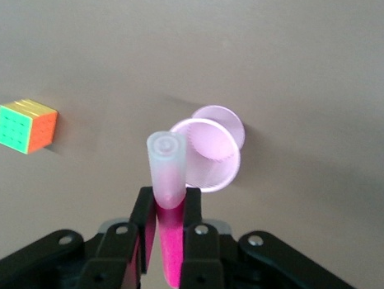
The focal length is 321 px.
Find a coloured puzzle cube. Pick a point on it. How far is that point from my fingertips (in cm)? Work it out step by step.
Where the fingertips would meet: pixel (169, 220), depth ~ 16.4 cm
Coloured puzzle cube: pixel (26, 126), depth ~ 47.5 cm
Forward = object depth - fingertip depth = 47.5 - 16.4 = 31.1 cm
Right of the fingertips ~ -23.3 cm
Down from the fingertips ~ -2.1 cm
Distance = sqrt(forward**2 + right**2 + down**2) = sqrt(31.1**2 + (-23.3)**2 + (-2.1)**2) = 38.9 cm
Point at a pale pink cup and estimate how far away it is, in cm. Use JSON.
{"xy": [207, 154], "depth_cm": 46.2}
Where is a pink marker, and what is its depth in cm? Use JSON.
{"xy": [168, 165], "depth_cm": 13.2}
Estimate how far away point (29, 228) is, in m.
0.58
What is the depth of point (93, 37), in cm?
48.7
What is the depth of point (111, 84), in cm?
49.2
